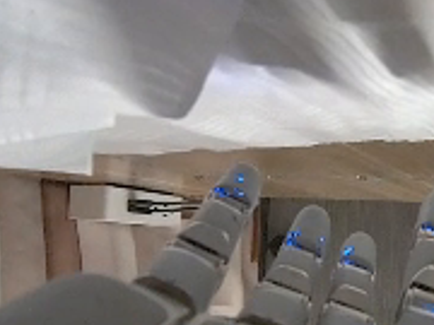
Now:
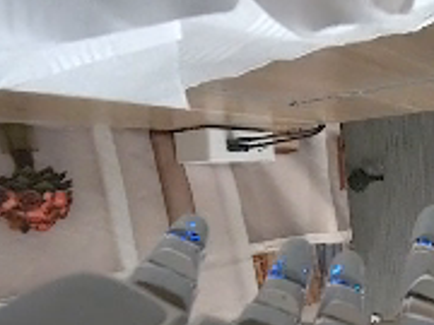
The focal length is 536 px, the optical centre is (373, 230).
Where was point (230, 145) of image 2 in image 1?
[131, 206]
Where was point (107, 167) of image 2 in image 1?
out of view
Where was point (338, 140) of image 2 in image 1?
[257, 212]
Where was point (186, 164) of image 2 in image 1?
[79, 221]
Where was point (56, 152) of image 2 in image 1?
out of view
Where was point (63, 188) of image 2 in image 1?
out of view
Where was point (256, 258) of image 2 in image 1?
out of view
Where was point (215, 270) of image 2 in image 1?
out of view
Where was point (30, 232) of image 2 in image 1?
out of view
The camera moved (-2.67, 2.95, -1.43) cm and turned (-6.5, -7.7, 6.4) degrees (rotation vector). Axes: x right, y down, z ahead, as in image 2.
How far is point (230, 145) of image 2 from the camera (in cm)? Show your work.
In image 1: (131, 206)
Lens distortion: small, but non-square pixels can throw off triangulation
Estimated depth ≈ 76.8 cm
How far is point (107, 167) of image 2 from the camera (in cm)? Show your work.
In image 1: out of view, so can't triangulate
Estimated depth ≈ 67.5 cm
